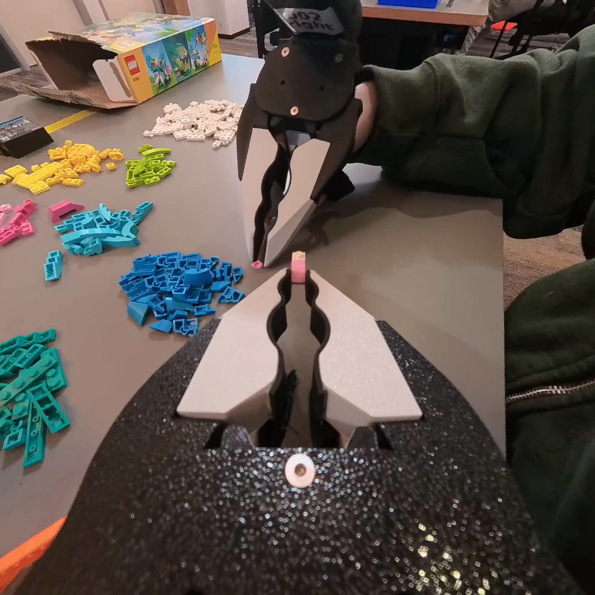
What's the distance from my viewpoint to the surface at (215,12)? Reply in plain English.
The range from the camera to the surface at (215,12) is 3.140m.

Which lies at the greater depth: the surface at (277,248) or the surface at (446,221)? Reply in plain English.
Measured from the camera, the farther of the surface at (277,248) and the surface at (446,221) is the surface at (446,221).

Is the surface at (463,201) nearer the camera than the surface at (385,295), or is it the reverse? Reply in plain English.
Between the surface at (385,295) and the surface at (463,201), the nearer to the camera turns out to be the surface at (385,295).

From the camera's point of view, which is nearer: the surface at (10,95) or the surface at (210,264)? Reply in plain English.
Comparing the surface at (10,95) and the surface at (210,264), the smaller distance from the camera belongs to the surface at (210,264).

